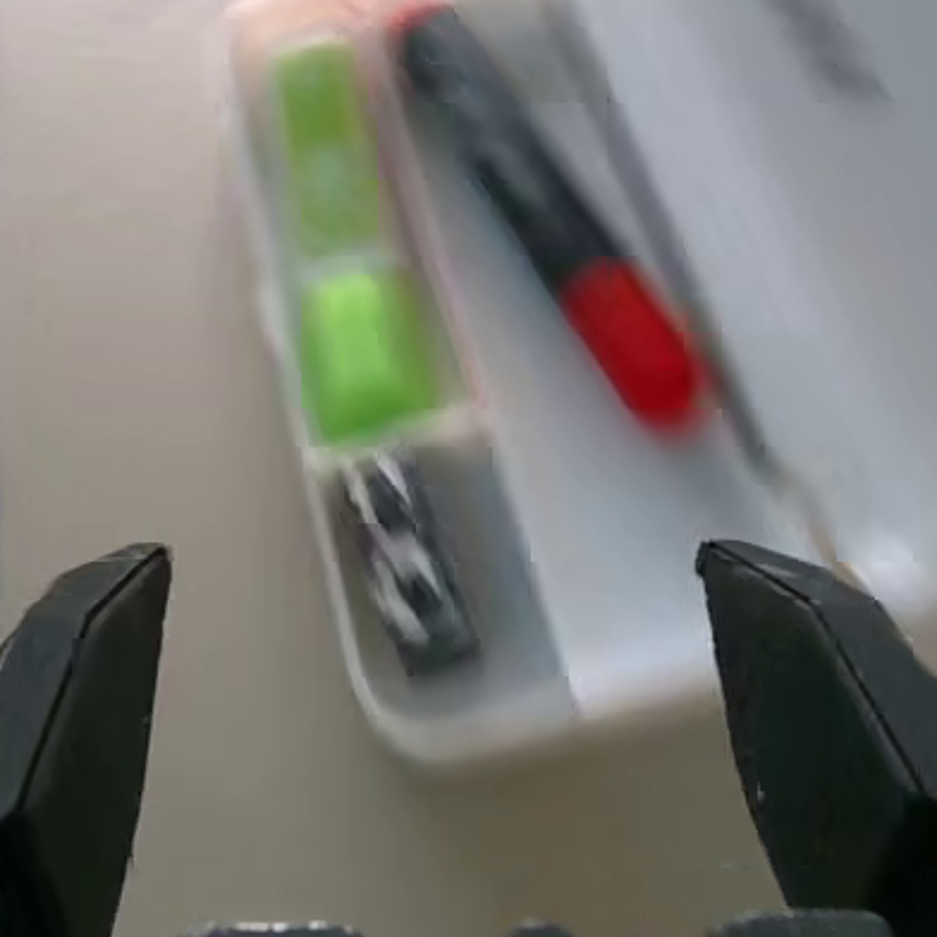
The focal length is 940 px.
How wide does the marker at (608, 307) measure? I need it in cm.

1.5 centimetres

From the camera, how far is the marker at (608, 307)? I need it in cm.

17.2 centimetres

